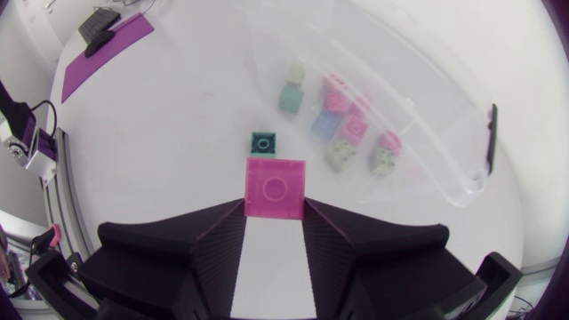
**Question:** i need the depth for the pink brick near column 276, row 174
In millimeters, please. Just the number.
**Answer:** 93

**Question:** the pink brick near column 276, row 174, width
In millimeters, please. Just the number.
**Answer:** 27

